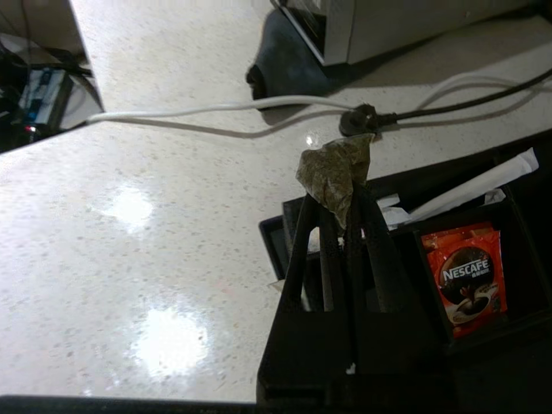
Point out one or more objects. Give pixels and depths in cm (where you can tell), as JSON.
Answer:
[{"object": "black tray", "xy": [278, 230]}, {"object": "tea bag", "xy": [336, 170], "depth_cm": 12.9}, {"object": "red packet", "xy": [470, 276], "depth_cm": 25.3}]

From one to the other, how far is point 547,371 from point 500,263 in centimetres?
8.1

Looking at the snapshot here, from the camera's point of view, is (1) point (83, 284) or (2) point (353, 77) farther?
(2) point (353, 77)

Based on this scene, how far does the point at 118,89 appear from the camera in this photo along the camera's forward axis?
0.394 metres

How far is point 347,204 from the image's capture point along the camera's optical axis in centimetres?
12.3

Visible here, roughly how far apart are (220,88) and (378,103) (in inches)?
6.45

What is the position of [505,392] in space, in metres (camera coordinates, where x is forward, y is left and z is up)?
(0.240, -0.158, -0.128)

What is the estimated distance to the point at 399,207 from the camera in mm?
260

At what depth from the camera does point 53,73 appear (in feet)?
3.809

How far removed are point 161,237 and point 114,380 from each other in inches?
4.41

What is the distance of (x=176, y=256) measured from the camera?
314mm

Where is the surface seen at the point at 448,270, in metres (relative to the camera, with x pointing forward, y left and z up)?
(0.251, -0.122, -0.045)

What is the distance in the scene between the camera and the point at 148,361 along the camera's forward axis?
280 mm

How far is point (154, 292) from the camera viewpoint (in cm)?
30.2

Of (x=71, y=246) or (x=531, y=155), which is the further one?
(x=71, y=246)

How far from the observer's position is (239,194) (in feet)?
1.096

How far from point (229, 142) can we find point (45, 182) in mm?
170

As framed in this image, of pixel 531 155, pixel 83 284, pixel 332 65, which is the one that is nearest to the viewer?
pixel 531 155
